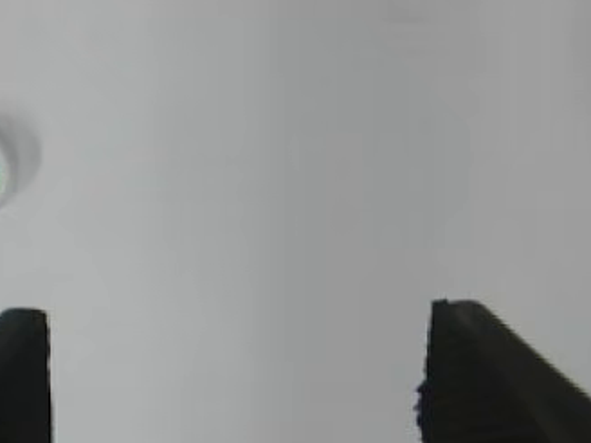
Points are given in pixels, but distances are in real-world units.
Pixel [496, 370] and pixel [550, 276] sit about 27.9 cm from each other.
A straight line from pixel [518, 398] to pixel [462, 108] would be 28.0 cm long.
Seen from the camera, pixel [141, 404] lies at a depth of 34.7 cm.
